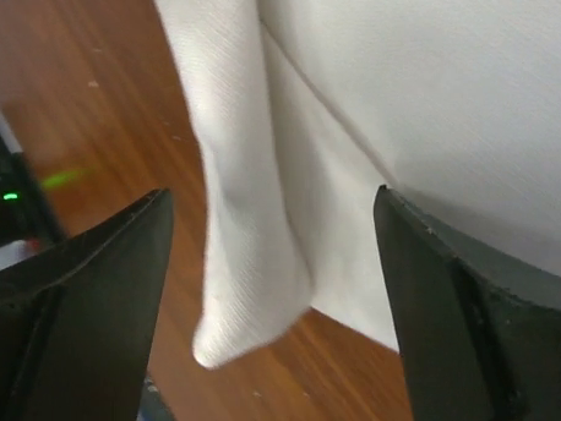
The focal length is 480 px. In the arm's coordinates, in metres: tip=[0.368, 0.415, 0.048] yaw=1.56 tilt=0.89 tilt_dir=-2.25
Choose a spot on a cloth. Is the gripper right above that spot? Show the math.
Cloth: pixel (426, 21)
Going straight down, the gripper lands at: (334, 167)
Offset right in the picture ≈ 0.030 m
Offset up in the picture ≈ 0.054 m
Picture right, in the arm's axes = (cos(yaw), sin(yaw)) = (cos(1.56), sin(1.56)) = (0.011, 1.000)
Picture up, in the arm's axes = (-sin(yaw), cos(yaw)) = (-1.000, 0.011)
Move = offset right × picture right + offset up × picture up = 0.030 × (0.011, 1.000) + 0.054 × (-1.000, 0.011) = (-0.054, 0.031) m
Target = tip + move = (0.368, 0.415) + (-0.054, 0.031) = (0.314, 0.446) m
Length of the move = √((-0.054)² + 0.031²) = 0.062 m
Lined up (within 0.02 m)? 0.062 ≥ 0.02, so no
